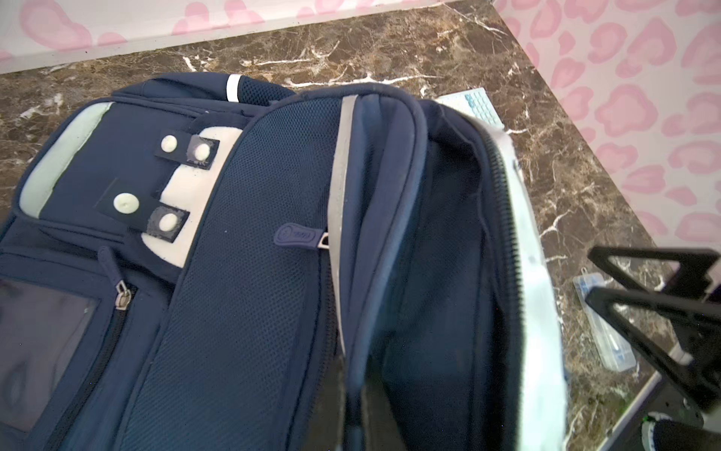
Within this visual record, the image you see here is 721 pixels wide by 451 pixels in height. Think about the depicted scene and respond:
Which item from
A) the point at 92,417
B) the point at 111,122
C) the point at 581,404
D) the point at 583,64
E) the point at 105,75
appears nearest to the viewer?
the point at 92,417

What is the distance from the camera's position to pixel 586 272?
40.9 cm

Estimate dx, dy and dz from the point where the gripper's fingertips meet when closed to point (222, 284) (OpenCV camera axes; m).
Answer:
(-0.075, -0.018, 0.050)

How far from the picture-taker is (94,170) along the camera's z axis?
0.212m

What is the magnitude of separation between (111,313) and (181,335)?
2.71 inches

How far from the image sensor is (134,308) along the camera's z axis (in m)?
0.168

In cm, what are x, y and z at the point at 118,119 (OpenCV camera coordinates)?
(-21.4, -9.0, 23.0)

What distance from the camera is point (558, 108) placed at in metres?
0.517

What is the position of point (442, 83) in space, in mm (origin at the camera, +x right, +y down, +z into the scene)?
(164, -239, 455)

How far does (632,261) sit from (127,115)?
75.6 cm

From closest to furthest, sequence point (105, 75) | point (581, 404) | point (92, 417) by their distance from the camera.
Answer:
point (92, 417), point (105, 75), point (581, 404)

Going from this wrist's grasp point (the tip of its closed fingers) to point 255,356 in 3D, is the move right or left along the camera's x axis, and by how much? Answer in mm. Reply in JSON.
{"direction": "left", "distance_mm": 49}

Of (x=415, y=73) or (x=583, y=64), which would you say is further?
(x=583, y=64)

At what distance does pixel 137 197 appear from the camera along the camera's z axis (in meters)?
0.185

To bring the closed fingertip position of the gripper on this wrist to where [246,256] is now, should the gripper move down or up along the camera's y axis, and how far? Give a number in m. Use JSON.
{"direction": "up", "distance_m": 0.033}

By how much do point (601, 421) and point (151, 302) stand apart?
21.55 inches

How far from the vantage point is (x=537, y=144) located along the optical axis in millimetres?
470

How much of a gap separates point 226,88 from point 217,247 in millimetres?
163

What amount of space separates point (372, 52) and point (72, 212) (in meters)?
0.441

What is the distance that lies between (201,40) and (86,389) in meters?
0.411

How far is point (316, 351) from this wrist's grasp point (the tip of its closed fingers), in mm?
36

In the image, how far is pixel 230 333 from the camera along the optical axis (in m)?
0.135

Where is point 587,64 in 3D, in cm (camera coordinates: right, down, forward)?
(48.0, -30.5, 51.2)

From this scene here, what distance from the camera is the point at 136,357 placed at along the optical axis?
5.98 inches

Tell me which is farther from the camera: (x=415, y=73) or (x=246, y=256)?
(x=415, y=73)

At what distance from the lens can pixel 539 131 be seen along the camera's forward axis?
48.2 centimetres
